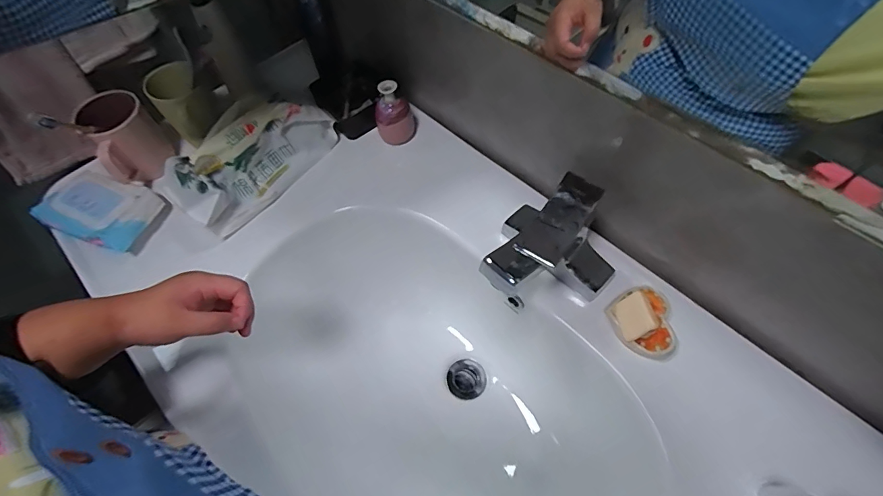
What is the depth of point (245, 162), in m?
0.56
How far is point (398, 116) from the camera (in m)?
0.62
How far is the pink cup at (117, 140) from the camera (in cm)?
61.8
